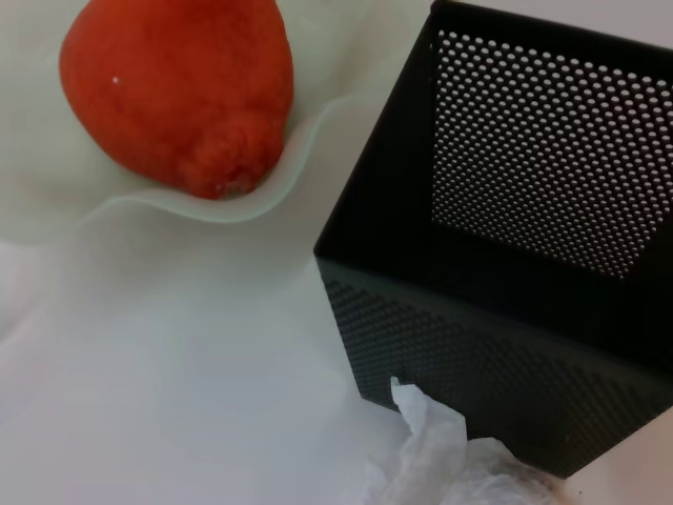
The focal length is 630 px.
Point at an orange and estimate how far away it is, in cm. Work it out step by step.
Pixel: (180, 88)
Opposite edges: (67, 99), (291, 99)
Size in the image = 291 - 67 = 224 px
Physical size ~ 8.0 cm
Depth = focal length * physical size / size in the image = 630 * 8.0 / 224 = 22.5 cm
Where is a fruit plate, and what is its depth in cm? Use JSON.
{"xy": [226, 210], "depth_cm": 19.9}
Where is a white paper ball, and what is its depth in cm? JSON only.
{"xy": [436, 463], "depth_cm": 18.8}
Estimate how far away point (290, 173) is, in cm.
20.0
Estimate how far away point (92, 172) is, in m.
0.262
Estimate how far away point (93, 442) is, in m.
0.221
